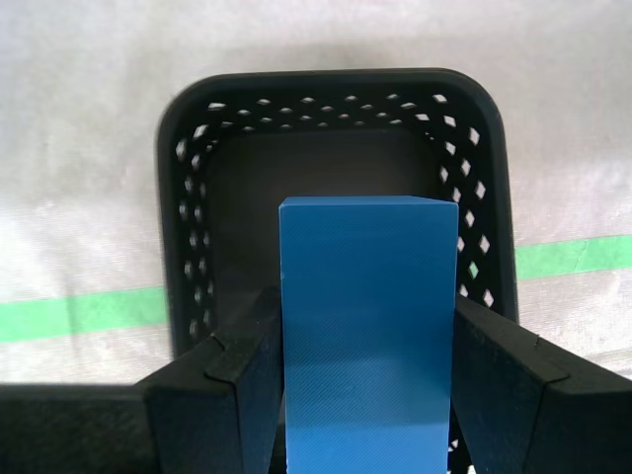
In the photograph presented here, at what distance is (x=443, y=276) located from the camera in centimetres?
8.8

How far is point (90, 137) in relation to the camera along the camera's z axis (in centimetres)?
19.2

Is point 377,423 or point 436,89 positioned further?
point 436,89

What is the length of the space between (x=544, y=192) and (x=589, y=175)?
3.0cm

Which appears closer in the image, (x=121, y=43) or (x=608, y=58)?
(x=121, y=43)

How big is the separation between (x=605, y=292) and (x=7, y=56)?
345mm

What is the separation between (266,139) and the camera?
20.0 cm

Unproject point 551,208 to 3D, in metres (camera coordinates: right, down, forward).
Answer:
(0.131, -0.019, 0.222)

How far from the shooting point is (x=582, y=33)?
223 mm

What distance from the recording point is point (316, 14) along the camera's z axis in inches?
8.04

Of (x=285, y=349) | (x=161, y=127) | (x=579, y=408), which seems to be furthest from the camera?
(x=161, y=127)

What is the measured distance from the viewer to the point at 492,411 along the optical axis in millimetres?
72

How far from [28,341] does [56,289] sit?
29 mm

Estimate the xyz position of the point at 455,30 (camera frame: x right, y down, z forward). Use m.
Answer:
(0.073, -0.118, 0.214)

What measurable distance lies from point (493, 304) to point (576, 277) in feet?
0.313

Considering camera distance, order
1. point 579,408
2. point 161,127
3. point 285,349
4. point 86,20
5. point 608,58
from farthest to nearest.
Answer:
point 608,58, point 86,20, point 161,127, point 285,349, point 579,408

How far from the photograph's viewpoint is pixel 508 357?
0.218 feet

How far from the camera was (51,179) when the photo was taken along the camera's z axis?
0.624 feet

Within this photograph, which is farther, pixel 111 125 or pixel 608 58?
pixel 608 58

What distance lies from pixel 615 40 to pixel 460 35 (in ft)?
0.315

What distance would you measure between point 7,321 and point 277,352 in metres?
0.181

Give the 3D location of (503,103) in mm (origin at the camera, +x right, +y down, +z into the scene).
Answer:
(101, -78, 218)

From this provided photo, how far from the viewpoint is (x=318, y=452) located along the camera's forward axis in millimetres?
94
